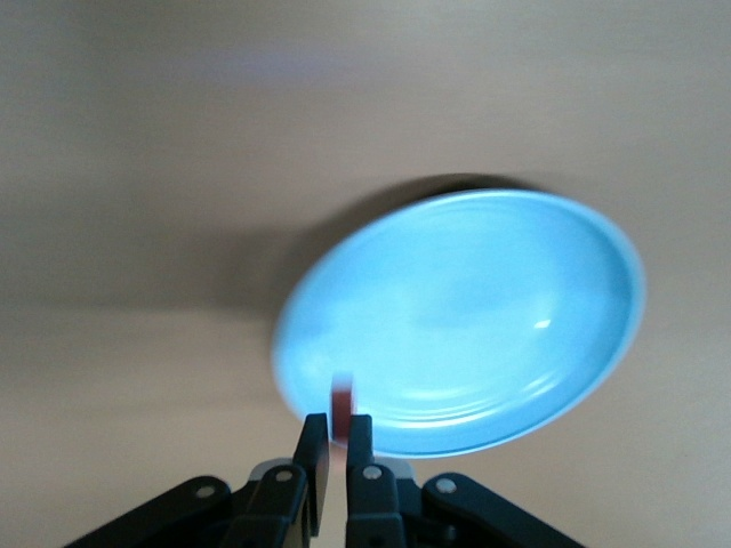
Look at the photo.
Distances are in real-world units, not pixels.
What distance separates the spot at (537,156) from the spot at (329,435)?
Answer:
Roughly 15.2 cm
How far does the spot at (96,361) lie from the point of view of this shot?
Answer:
Roughly 24.8 cm
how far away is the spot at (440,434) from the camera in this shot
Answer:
Roughly 29.8 cm
